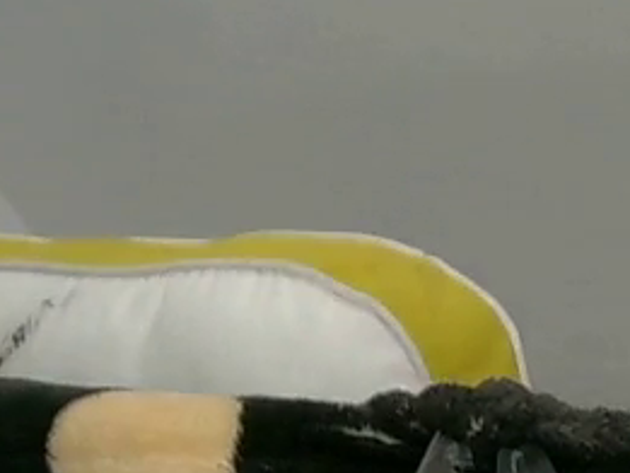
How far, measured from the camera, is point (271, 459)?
151 mm

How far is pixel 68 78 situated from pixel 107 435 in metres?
0.77

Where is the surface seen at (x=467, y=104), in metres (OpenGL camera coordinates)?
(0.110, 0.094, -0.683)

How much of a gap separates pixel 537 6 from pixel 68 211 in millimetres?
596

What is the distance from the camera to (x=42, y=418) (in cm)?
17.0

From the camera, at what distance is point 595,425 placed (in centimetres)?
13.0

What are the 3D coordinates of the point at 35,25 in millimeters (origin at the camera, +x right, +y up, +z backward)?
(-229, 175, -866)

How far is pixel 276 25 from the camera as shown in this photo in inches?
28.65

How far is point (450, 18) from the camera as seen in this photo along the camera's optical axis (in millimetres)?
644

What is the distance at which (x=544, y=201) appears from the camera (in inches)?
27.65

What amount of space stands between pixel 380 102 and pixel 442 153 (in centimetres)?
6.0

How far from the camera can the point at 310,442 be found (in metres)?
0.15

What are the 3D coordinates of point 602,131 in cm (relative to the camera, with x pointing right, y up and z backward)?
(19.7, 7.3, -63.6)

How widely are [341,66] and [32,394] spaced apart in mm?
572

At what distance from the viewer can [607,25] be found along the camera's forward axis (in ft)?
1.92

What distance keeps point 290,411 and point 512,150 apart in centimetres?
56.4

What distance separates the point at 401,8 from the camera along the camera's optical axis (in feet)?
2.16
